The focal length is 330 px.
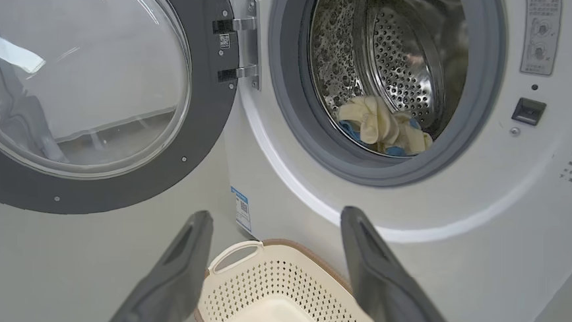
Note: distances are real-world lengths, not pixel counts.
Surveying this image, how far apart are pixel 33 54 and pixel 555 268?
23.71 inches

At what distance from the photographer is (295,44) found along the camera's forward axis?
0.524 meters

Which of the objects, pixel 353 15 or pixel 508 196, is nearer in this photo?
pixel 508 196

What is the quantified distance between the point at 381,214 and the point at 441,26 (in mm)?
443

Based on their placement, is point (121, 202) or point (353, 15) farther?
point (353, 15)

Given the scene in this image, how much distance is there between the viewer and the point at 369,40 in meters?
0.677

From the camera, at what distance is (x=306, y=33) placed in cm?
53.0

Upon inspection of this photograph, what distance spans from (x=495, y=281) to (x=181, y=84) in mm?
478

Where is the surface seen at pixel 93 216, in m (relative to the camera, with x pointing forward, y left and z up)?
(0.873, 0.529, -0.153)

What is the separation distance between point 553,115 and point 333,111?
0.343m

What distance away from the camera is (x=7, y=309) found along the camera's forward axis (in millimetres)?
618

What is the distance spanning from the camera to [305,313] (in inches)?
24.31

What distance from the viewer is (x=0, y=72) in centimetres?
36.0

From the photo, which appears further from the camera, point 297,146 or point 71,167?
point 297,146

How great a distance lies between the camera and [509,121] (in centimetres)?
31.6

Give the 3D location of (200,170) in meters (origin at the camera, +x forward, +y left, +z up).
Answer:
(1.084, 0.286, -0.033)

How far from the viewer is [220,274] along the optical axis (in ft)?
1.817

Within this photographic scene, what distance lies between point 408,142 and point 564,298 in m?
0.477

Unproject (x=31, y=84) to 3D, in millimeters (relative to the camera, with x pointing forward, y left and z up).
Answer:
(377, 302, 91)

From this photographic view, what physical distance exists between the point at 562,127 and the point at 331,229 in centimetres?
33.9

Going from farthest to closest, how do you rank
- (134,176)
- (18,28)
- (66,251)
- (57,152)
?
(66,251), (134,176), (57,152), (18,28)

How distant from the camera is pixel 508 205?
1.073 feet

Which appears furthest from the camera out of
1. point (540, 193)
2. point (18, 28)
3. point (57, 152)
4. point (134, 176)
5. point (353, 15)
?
point (353, 15)
